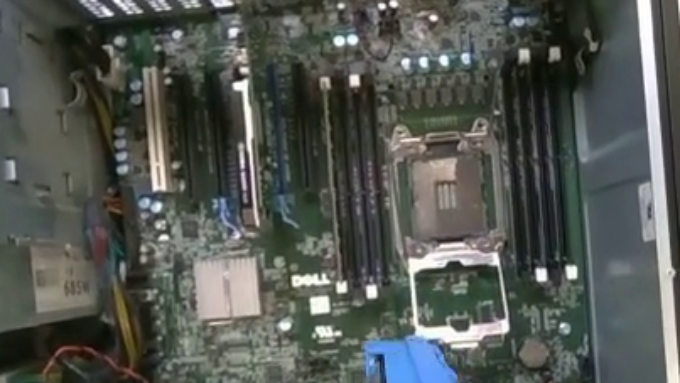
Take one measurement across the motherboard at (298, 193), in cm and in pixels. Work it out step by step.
Actual size: about 31.5 cm
Edges: (128, 206), (576, 173)
Size in the image = sqrt((576 - 128)^2 + (206 - 173)^2) = 449 px
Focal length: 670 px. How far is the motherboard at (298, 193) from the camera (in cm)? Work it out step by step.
Distance from the camera = focal length * actual size / size in the image = 670 * 31.5 / 449 = 47.0 cm
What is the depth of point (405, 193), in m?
0.466
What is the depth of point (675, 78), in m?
0.316
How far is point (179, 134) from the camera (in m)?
0.471
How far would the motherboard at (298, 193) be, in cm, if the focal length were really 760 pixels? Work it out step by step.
Distance from the camera = focal length * actual size / size in the image = 760 * 31.5 / 449 = 53.3 cm
